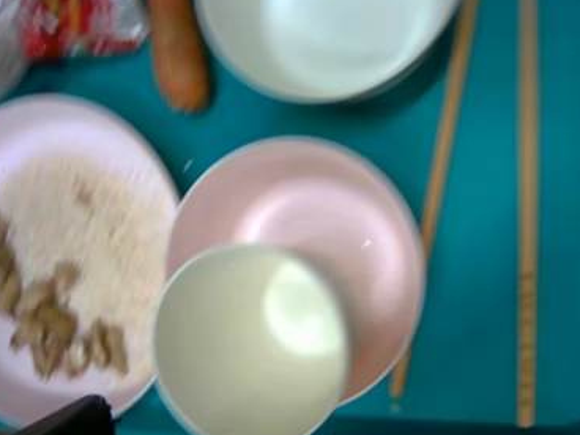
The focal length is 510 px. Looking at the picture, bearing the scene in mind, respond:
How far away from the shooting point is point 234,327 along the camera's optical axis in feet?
0.723

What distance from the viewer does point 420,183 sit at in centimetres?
25.1

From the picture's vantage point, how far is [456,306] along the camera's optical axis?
243 mm

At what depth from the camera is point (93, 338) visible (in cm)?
30.5

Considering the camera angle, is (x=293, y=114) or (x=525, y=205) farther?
(x=293, y=114)

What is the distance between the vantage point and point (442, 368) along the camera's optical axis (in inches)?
9.62

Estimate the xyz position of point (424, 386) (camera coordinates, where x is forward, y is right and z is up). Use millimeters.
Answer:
(247, 68, -85)

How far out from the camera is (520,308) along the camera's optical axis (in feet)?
0.760

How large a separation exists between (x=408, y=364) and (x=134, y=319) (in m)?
0.155

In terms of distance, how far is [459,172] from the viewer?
9.62 inches

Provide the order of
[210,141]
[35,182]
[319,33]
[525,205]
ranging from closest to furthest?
1. [525,205]
2. [319,33]
3. [210,141]
4. [35,182]

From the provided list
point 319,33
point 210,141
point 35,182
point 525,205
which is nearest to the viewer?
point 525,205

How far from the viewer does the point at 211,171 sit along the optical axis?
0.771 ft

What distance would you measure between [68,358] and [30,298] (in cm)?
4.0

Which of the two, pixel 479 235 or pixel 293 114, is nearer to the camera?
pixel 479 235

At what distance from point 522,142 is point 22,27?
0.879 feet

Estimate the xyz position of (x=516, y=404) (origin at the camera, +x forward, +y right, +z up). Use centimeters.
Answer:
(23.1, 10.9, -9.0)

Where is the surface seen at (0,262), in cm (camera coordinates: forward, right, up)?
(31.7, -16.5, -2.6)

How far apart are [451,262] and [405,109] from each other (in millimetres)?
80

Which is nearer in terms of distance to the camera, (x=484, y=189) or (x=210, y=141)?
(x=484, y=189)

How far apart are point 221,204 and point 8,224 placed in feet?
0.492

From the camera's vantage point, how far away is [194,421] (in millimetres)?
191

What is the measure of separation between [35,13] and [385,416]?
285 mm
